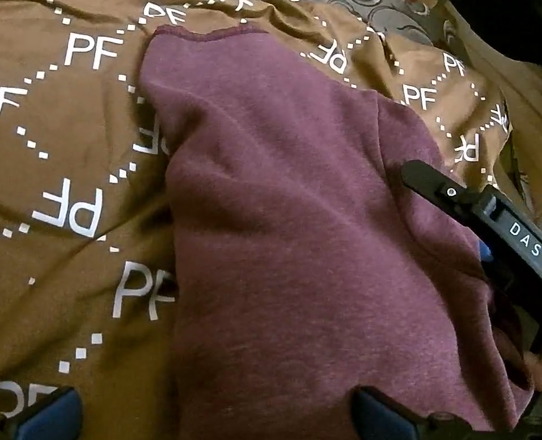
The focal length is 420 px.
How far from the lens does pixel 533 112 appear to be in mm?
473

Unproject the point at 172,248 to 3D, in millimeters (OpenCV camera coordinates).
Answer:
(-45, 13, 189)

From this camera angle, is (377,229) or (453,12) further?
(453,12)

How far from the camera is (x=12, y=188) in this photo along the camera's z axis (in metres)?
0.152

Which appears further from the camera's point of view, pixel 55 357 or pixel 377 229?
pixel 377 229

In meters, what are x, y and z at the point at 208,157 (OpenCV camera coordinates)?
(-0.027, -0.028, 0.188)

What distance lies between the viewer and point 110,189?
0.189m

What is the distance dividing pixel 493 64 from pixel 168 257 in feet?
1.865

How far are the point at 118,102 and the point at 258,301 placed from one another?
0.439ft

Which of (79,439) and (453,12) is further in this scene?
(453,12)

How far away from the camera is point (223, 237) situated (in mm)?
166

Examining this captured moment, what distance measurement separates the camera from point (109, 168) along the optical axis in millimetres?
194

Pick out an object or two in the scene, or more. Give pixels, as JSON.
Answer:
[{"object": "maroon garment", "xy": [303, 250]}]

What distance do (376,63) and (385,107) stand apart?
0.093 metres

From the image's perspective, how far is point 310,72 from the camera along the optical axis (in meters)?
0.264

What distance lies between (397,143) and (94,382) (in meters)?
0.217

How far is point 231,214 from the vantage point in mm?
168

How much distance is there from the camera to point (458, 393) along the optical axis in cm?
16.6
